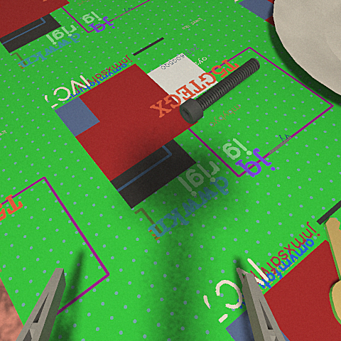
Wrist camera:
Figure out whether the spot at pixel (138, 115) or the spot at pixel (239, 213) is nearer the camera.
Answer:
the spot at pixel (239, 213)
The bolt at (216, 91) is how far from the spot at pixel (239, 213)?
Answer:
85 millimetres
Is the bolt at (216, 91) nearer than 500 millimetres to the camera or not? Reply YES or NO.
Answer:
YES
how far away is the spot at pixel (172, 31) from the camera in this shot
Answer:
280 millimetres
